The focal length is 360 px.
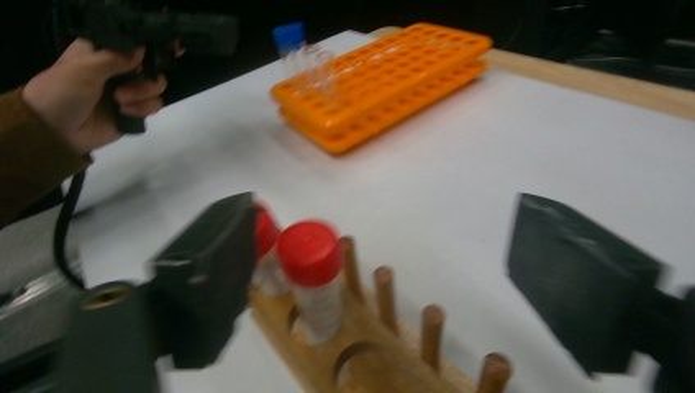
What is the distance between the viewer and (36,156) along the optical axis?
283 mm

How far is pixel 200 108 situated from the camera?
1.666ft

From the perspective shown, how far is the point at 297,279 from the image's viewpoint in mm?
110

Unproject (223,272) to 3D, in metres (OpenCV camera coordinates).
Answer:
(-0.024, 0.015, 0.069)

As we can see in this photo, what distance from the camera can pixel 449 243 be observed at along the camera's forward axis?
0.875 feet

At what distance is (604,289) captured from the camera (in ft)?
0.209

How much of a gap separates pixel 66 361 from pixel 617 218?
1.038 feet

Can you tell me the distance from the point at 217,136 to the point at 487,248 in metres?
0.338

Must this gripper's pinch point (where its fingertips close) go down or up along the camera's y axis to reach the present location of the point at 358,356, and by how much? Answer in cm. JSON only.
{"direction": "down", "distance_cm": 5.4}

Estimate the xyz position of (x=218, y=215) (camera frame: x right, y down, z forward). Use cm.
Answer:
(-2.8, 0.4, 7.9)

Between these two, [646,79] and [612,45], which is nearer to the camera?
[646,79]

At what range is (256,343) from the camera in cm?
23.2

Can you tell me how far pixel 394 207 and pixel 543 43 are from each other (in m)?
1.595

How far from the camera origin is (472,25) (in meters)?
1.472

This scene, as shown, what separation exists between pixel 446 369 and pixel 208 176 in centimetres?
30.0

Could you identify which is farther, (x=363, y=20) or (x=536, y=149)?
(x=363, y=20)

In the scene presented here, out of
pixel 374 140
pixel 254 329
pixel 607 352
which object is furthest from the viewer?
pixel 374 140

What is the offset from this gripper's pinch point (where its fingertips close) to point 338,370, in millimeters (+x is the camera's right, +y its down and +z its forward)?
(-12, 58, 18)

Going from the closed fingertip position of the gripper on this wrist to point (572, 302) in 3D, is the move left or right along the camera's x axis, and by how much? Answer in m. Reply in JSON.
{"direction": "right", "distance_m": 0.037}

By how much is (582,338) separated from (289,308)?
4.22 inches

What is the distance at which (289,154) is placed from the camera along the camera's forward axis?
1.268 feet

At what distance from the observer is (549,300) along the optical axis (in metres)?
0.078

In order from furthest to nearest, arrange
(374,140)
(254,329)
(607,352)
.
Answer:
(374,140) → (254,329) → (607,352)

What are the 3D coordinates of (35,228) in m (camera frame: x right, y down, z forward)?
(-1.272, 0.133, 1.444)

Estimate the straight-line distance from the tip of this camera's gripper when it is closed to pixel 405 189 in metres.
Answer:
0.210

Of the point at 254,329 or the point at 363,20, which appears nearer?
the point at 254,329

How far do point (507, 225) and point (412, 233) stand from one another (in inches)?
2.83
